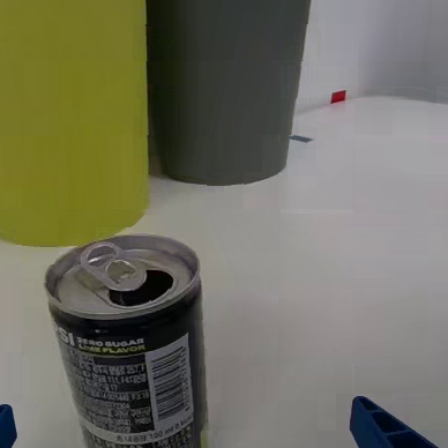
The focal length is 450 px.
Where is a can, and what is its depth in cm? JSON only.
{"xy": [136, 375], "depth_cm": 14.4}
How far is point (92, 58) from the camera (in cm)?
33.1
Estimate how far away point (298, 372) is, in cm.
24.6
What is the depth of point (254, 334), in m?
0.280
